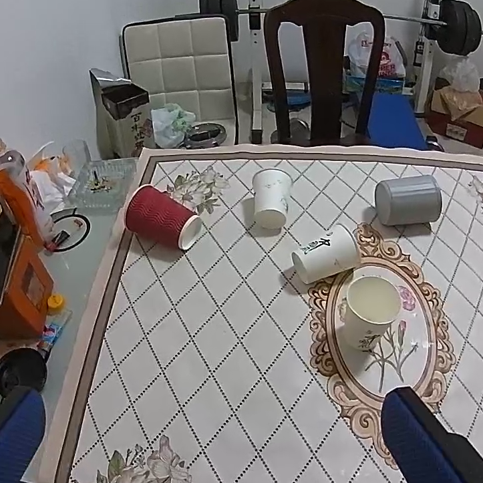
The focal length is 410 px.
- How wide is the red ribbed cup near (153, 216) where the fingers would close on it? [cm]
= 7.5
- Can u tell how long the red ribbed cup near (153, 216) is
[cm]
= 12.7
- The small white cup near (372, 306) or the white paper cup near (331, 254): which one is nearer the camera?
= small white cup
